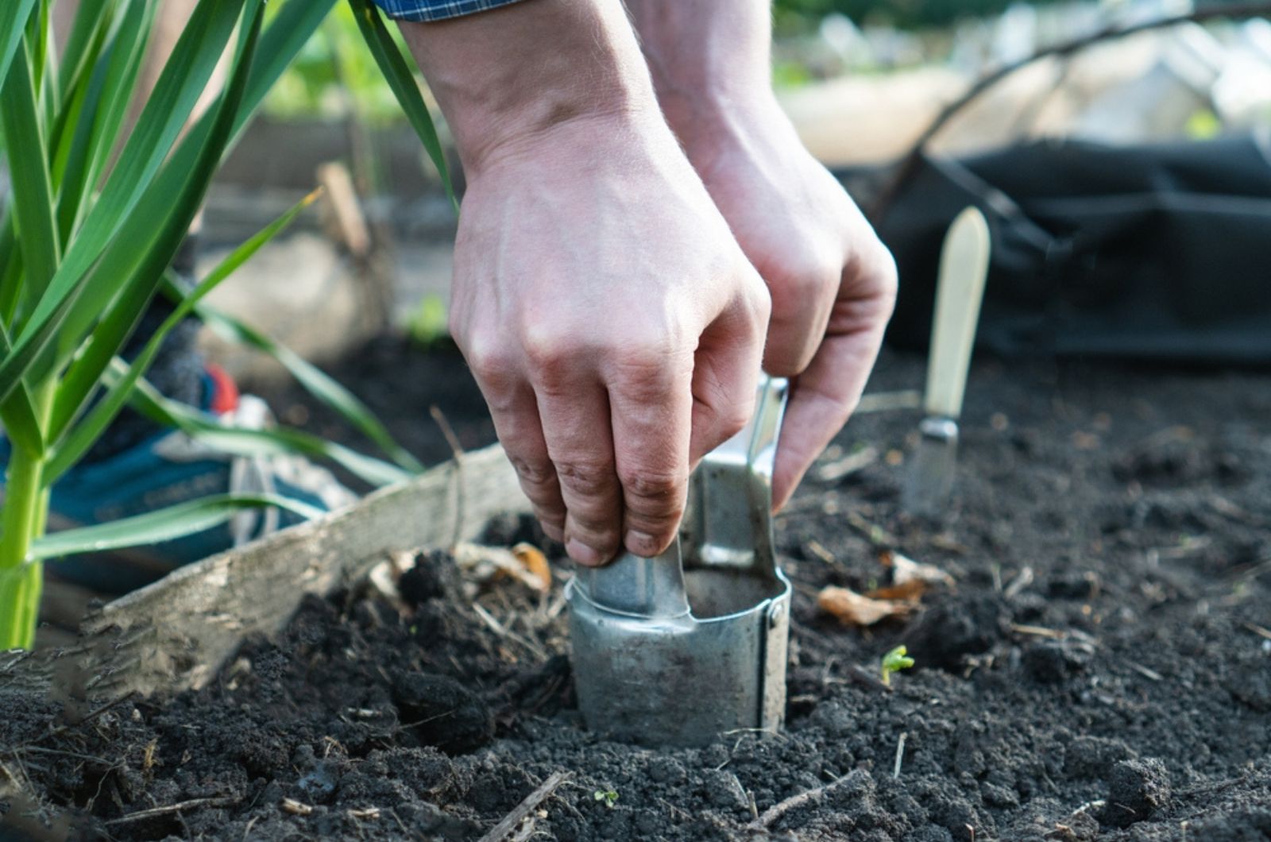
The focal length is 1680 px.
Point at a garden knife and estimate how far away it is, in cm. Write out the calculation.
Pixel: (950, 363)
Opposite edges: (925, 515), (972, 207)
Span in pixels = sqrt((972 - 925)**2 + (515 - 207)**2) = 312 px
Physical span ~ 16.7 cm
Distance from the camera = focal length * physical span / span in pixels = 1680 * 16.7 / 312 = 89.9 cm
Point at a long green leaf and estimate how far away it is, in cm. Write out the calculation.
Pixel: (162, 526)
Opposite edges: (32, 551), (322, 510)
Span in pixels = sqrt((322 - 32)**2 + (551 - 510)**2) = 293 px
Physical span ~ 11.3 cm
Distance from the camera = focal length * physical span / span in pixels = 1680 * 11.3 / 293 = 64.8 cm
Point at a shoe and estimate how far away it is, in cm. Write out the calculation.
Pixel: (182, 484)
Opposite edges: (44, 567), (302, 458)
Span in pixels = sqrt((302 - 44)**2 + (567 - 458)**2) = 280 px
Physical span ~ 14.0 cm
Distance from the camera = focal length * physical span / span in pixels = 1680 * 14.0 / 280 = 84.0 cm
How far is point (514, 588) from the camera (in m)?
0.74
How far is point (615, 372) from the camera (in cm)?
51.0
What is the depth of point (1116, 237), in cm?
120.8
